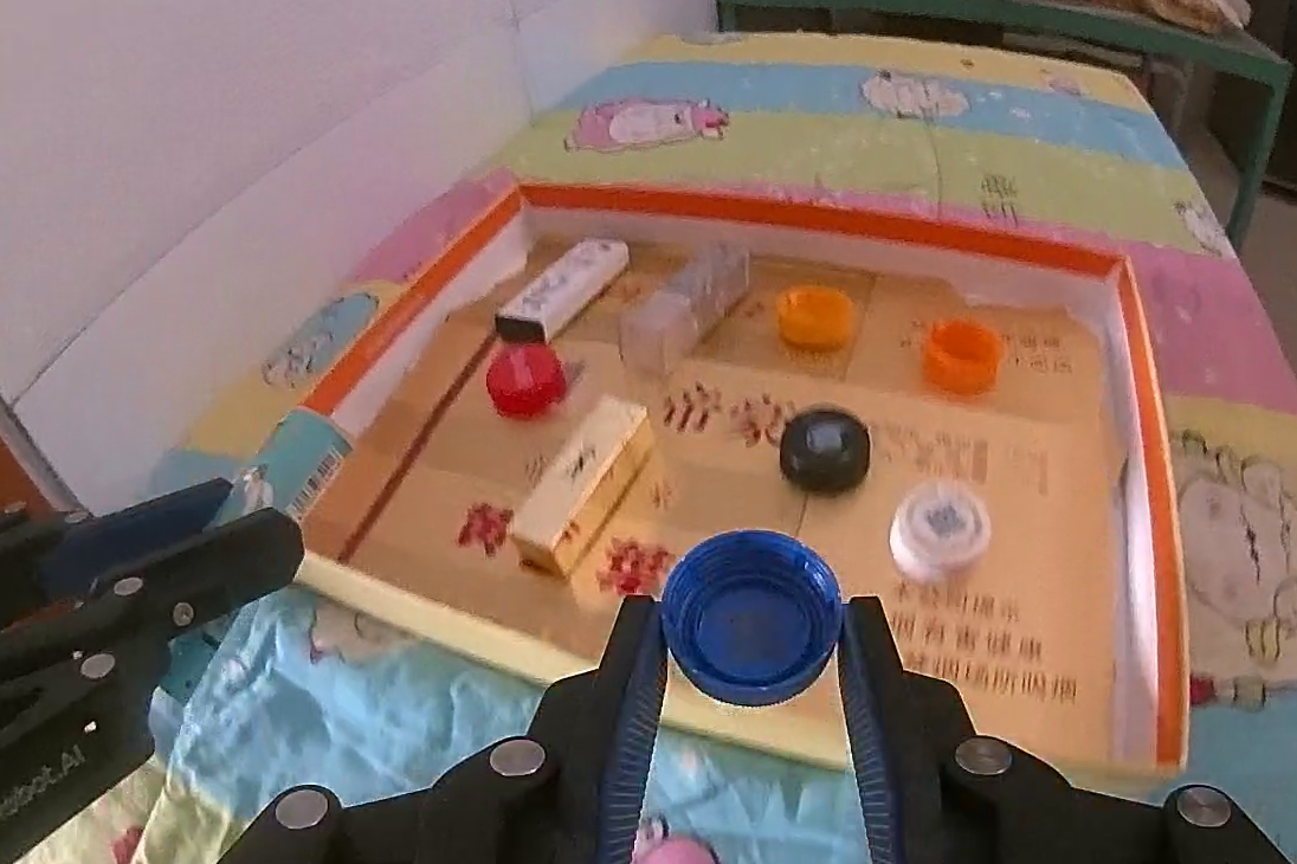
The shallow orange-rimmed cardboard tray seen at (1063, 634) is staying where it is; to get the blue cap seen at (747, 608) there, must it go farther from the camera or closer to it?
=> farther
In the wrist camera's frame, what's the left/right, up/down and forward/back translation from the black cap seen at (826, 443) to the shallow orange-rimmed cardboard tray seen at (1063, 634)? (in centimeters)
=> 6.8 right, 5.6 down, 3.6 back
From the camera's view, does the blue cap seen at (747, 608) sit to the right or to the left of the shallow orange-rimmed cardboard tray seen at (1063, 634)?
=> left
In the image, should the blue cap seen at (747, 608) move up or down to reach the black cap seen at (826, 443)?
=> up
Is the black cap seen at (826, 443) too wide for a parallel gripper with a 5cm stroke?
=> no
